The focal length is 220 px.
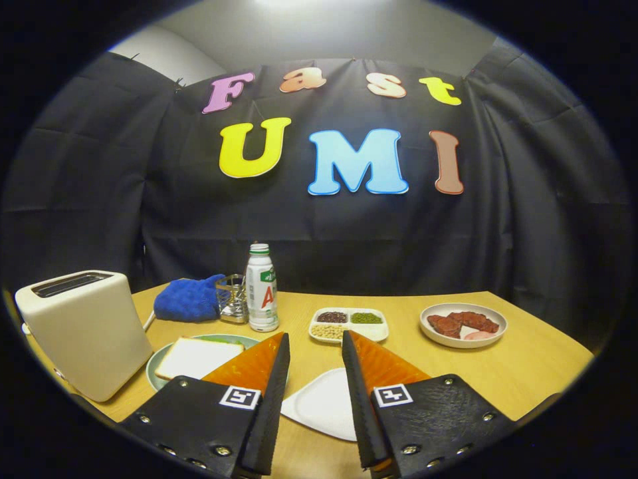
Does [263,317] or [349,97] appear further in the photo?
[349,97]

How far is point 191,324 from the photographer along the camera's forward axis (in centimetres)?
39.3

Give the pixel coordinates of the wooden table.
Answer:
(518, 366)

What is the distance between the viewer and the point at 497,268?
26.21 inches

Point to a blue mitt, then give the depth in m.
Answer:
(189, 299), 0.412 m

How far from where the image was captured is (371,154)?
0.708 m

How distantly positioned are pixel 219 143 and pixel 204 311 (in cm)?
77.2

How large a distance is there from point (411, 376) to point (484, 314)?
47.5cm

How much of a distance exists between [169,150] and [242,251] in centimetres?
72.4

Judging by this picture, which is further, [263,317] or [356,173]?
[356,173]

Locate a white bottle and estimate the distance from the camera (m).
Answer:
(262,287), 0.401 m

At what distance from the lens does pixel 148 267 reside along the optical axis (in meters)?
0.848

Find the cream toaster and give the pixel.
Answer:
[86, 329]

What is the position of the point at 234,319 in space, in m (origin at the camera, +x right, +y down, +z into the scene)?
(-0.192, 0.204, 0.434)

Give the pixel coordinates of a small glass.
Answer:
(232,299)

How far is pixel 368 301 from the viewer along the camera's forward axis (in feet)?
1.922

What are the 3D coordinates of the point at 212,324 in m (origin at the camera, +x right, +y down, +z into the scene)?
(-0.241, 0.218, 0.416)

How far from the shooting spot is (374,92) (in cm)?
69.9

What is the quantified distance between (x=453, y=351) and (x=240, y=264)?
0.746 metres

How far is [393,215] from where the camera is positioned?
711 millimetres

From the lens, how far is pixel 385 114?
0.697m

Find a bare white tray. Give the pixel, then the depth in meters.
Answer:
[321, 403], 0.197 meters
